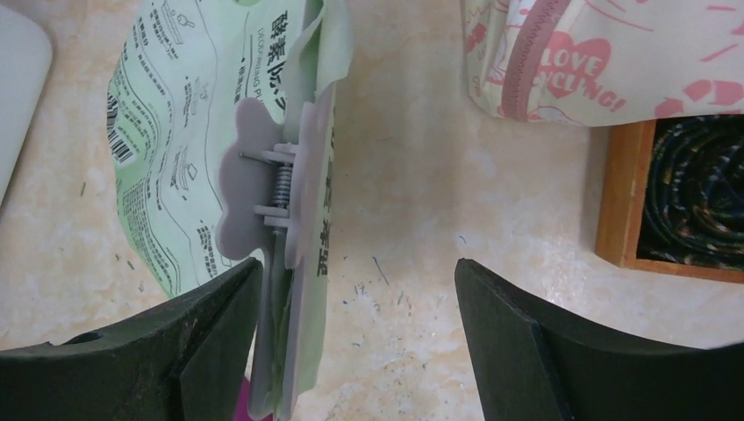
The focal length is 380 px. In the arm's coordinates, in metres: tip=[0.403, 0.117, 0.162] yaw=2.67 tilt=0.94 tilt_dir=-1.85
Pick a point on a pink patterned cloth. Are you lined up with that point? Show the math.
Pink patterned cloth: pixel (580, 61)
Spot straight below the gripper: (413, 248)
Gap right in the image ≈ 0.092 m
Gap up in the image ≈ 0.092 m
Image right, in the arm's axes = (cos(yaw), sin(yaw)) = (cos(2.67), sin(2.67)) = (-0.891, 0.454)
Image up, in the arm's axes = (-sin(yaw), cos(yaw)) = (-0.454, -0.891)
Move = gap right × image right + gap up × image up = 0.092 × (-0.891, 0.454) + 0.092 × (-0.454, -0.891) = (-0.124, -0.040) m
Target = tip + move = (0.403, 0.117) + (-0.124, -0.040) = (0.279, 0.077) m
Length of the move = √((-0.124)² + (-0.040)²) = 0.130 m
Lined up (within 0.02 m)? 0.130 ≥ 0.02, so no
